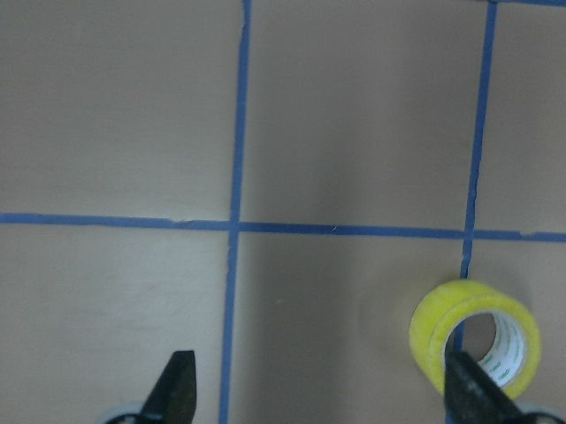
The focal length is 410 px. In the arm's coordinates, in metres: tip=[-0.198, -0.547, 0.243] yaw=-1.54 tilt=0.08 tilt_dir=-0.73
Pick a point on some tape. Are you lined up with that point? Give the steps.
Tape: pixel (511, 361)
Spot straight below the gripper: (285, 256)
Offset right in the picture ≈ 0.219 m
Offset up in the picture ≈ -0.106 m
Picture right, in the arm's axes = (cos(yaw), sin(yaw)) = (cos(-1.54), sin(-1.54)) = (0.031, -1.000)
Picture up, in the arm's axes = (-sin(yaw), cos(yaw)) = (1.000, 0.031)
Move = offset right * picture right + offset up * picture up = 0.219 * (0.031, -1.000) + (-0.106) * (1.000, 0.031) = (-0.099, -0.222) m
Goal = tip + move = (-0.198, -0.547) + (-0.099, -0.222) = (-0.297, -0.769) m
Distance to move = sqrt((-0.099)^2 + (-0.222)^2) = 0.243 m
Lined up (within 0.02 m)? 0.243 >= 0.02, so no
